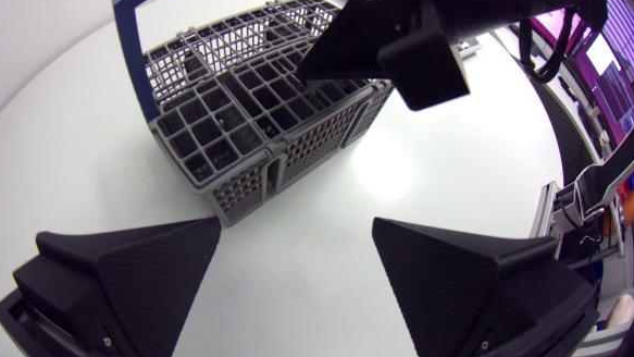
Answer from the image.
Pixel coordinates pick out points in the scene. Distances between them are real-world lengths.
The straight-line distance between pixel (164, 272) and pixel (107, 183) is 25 cm.
The distance from the camera to pixel (308, 22) is 20 cm.
Pixel (345, 29) sits 9 cm from the camera.
The camera depth at pixel (107, 183) is 21 cm.
Between pixel (164, 272) and pixel (283, 296), the one that lies farther from the camera is pixel (283, 296).
The Euclidean distance from pixel (345, 29) to pixel (308, 22) measures 14 cm.
